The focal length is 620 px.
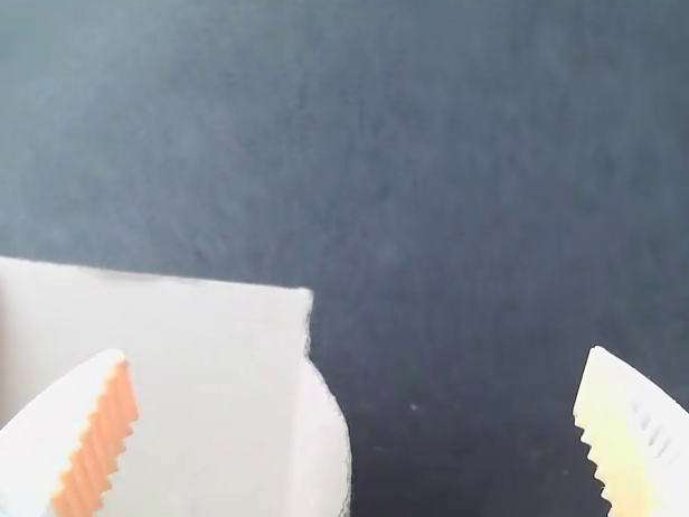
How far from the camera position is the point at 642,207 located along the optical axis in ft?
1.124

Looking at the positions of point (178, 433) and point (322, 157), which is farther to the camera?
point (322, 157)

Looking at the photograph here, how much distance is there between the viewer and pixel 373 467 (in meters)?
0.306

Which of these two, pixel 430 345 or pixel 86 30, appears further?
pixel 86 30

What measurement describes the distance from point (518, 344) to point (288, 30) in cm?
30.5

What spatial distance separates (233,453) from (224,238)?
19.5 centimetres

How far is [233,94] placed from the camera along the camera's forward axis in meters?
0.441

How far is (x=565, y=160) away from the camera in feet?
1.203

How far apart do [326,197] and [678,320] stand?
0.758 feet

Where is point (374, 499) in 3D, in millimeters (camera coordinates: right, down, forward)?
(15, 124, 297)

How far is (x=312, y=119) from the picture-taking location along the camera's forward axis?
41.6cm

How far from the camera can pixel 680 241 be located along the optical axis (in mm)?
328

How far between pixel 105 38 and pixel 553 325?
0.467 meters

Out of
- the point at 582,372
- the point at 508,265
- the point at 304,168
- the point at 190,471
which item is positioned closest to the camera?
the point at 190,471

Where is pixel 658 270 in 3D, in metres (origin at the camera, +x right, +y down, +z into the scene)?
(0.186, 0.006, 0.323)

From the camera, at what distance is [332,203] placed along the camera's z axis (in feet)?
1.251

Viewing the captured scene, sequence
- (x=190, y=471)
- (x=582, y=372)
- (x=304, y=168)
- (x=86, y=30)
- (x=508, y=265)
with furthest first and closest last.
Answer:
(x=86, y=30), (x=304, y=168), (x=508, y=265), (x=582, y=372), (x=190, y=471)

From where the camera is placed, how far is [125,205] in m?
0.413

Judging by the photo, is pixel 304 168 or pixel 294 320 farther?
pixel 304 168

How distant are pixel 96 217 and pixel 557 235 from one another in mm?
313

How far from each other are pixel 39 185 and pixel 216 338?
1.032ft

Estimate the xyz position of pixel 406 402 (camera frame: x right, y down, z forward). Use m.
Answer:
(0.033, 0.076, 0.318)

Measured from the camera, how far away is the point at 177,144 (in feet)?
1.407
